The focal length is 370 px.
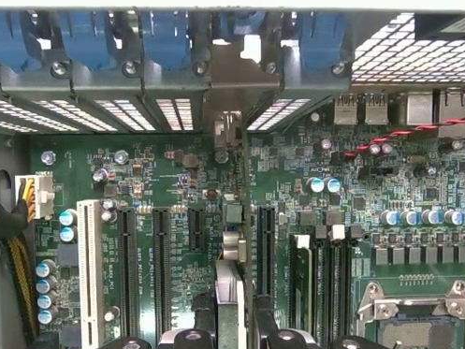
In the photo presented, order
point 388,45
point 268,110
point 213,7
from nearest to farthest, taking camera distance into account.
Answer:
point 213,7, point 388,45, point 268,110

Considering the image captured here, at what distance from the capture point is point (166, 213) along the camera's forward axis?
0.212m

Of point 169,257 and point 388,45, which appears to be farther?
point 169,257

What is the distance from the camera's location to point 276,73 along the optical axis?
0.369 ft

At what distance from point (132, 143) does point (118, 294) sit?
90 mm

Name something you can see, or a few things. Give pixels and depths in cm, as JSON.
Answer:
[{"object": "motherboard", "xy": [407, 211], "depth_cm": 22.4}, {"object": "gpu", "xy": [229, 315], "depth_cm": 13.4}]

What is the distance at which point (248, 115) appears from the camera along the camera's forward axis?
160 millimetres

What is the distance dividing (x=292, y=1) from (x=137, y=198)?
0.166 meters

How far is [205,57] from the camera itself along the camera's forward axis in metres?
0.110

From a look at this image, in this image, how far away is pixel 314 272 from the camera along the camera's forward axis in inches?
8.65

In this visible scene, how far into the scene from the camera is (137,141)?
0.216 meters

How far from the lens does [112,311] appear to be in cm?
20.8

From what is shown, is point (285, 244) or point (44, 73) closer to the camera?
point (44, 73)

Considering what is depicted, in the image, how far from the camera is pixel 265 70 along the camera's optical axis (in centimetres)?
11.2

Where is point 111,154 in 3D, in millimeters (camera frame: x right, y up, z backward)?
(-71, 11, -214)

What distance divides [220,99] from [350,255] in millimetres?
142

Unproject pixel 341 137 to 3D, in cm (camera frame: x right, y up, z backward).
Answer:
(6.5, 2.2, -22.5)

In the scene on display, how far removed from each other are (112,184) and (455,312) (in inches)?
8.80
